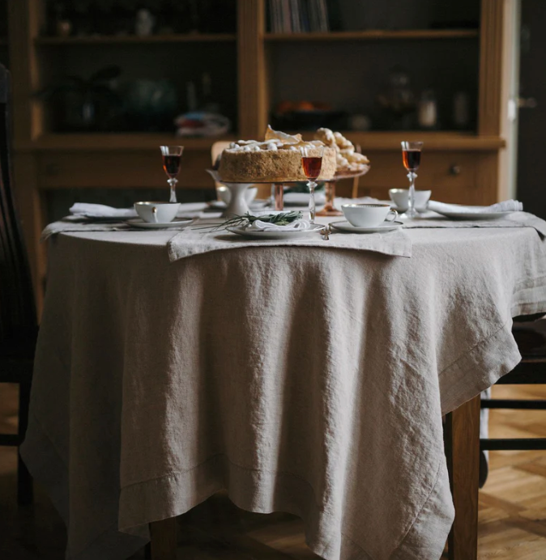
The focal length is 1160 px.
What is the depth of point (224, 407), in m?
2.119
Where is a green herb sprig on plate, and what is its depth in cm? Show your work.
Pixel: (252, 218)
Edges: (194, 228), (302, 214)
Span in pixels = √((302 − 194)² + (228 − 214)²) = 109 px
Real span ≈ 20.6 cm
Depth = focal length × real span / span in pixels = 1160 × 20.6 / 109 = 219.2 cm
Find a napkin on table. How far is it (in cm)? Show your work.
Pixel: (475, 209)
Edges: (427, 208), (522, 207)
Span in pixels = √((522 − 427)² + (208 − 207)²) = 95 px
Real span ≈ 20.9 cm
Depth = focal length × real span / span in pixels = 1160 × 20.9 / 95 = 255.2 cm
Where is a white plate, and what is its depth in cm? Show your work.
Pixel: (275, 233)
Edges: (228, 231), (323, 228)
Span in pixels = √((323 − 228)² + (231 − 228)²) = 95 px
Real span ≈ 17.3 cm
Depth = focal length × real span / span in pixels = 1160 × 17.3 / 95 = 211.2 cm
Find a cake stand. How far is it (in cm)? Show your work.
Pixel: (241, 188)
Edges: (206, 171), (302, 181)
Span in pixels = √((302 − 206)² + (181 − 171)²) = 97 px
Real span ≈ 22.0 cm
Depth = focal length × real span / span in pixels = 1160 × 22.0 / 97 = 263.1 cm
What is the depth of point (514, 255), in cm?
225.8
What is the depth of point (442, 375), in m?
2.163
